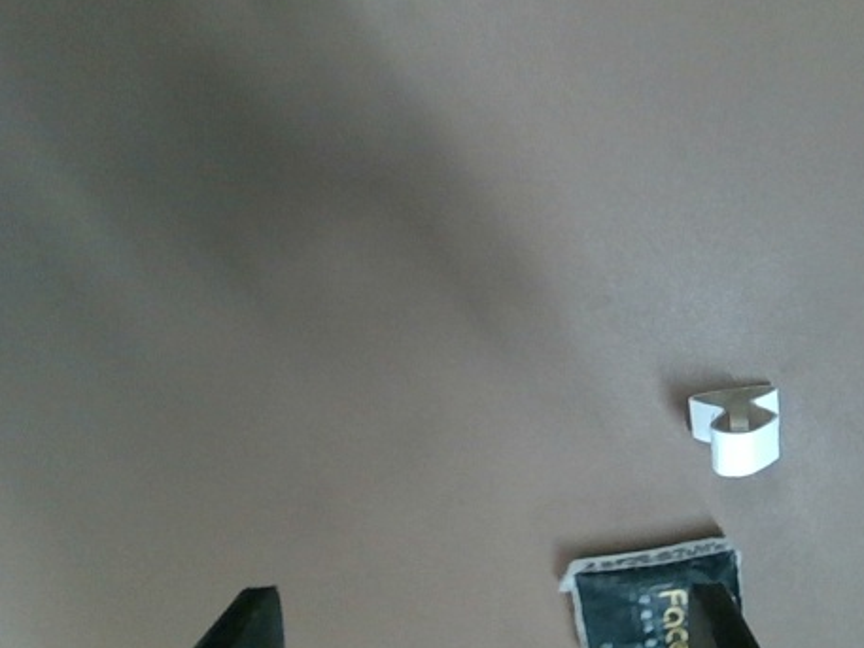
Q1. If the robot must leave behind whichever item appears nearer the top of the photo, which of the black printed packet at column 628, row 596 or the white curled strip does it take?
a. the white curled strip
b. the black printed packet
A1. b

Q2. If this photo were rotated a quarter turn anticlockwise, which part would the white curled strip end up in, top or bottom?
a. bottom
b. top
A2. b

